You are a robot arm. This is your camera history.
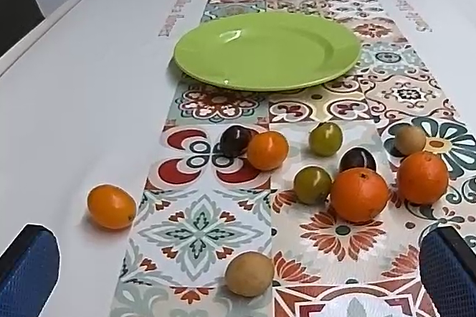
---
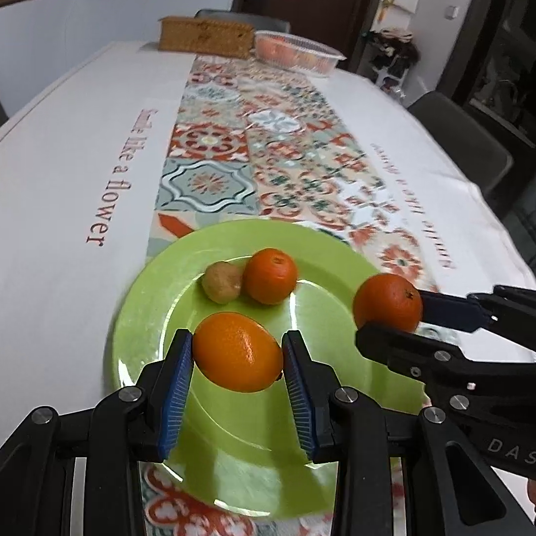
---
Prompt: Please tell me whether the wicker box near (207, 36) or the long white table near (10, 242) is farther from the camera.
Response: The wicker box.

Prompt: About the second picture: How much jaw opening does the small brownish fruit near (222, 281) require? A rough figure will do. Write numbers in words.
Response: Three centimetres.

